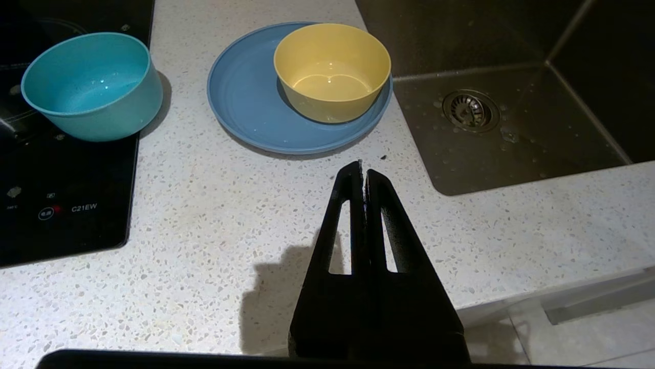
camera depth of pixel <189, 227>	28.4 centimetres
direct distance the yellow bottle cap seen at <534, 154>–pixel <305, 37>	no yellow bottle cap visible
